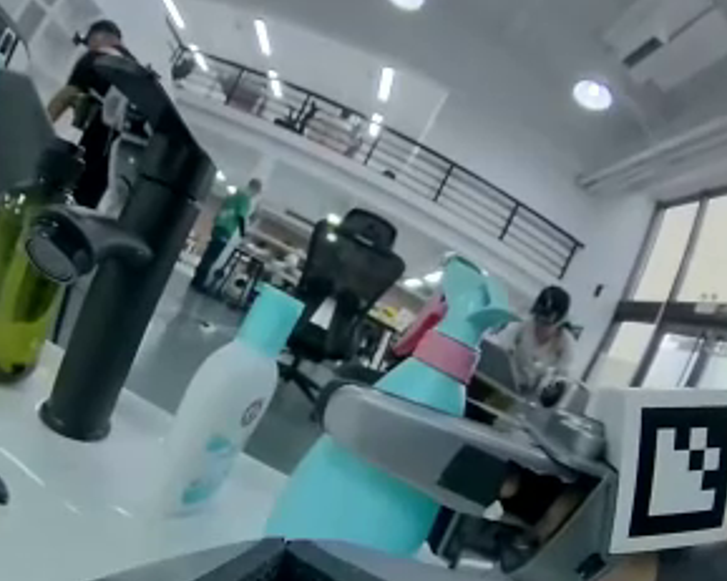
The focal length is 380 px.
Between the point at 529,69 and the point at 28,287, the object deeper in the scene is the point at 529,69.
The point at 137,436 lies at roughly 0.2 m from the camera.
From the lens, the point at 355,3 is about 5.1 m away.
